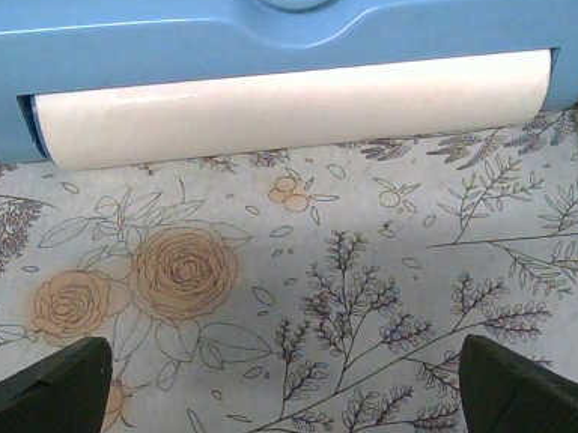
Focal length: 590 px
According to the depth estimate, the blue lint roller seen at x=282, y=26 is 19.6 cm from the camera.
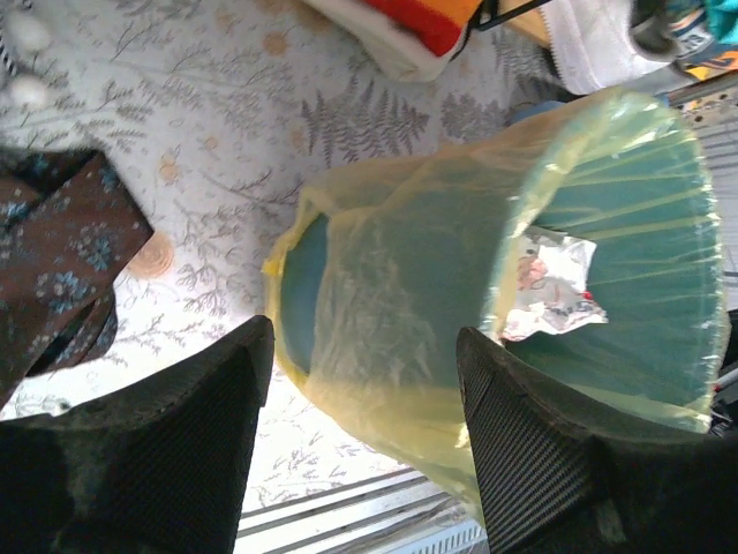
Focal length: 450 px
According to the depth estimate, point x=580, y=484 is 6.4 cm from the camera.
